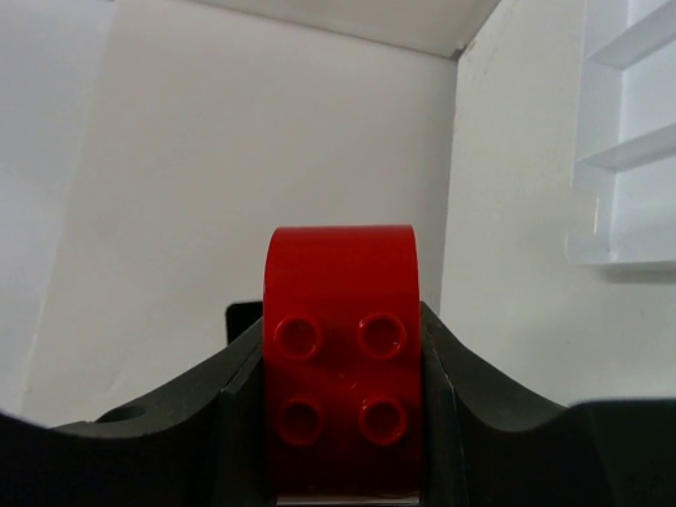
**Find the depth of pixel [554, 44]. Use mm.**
493

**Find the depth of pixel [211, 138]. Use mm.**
791

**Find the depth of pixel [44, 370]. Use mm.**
715

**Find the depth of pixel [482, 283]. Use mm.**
598

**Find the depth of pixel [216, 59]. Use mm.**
808

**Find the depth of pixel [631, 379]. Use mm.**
329

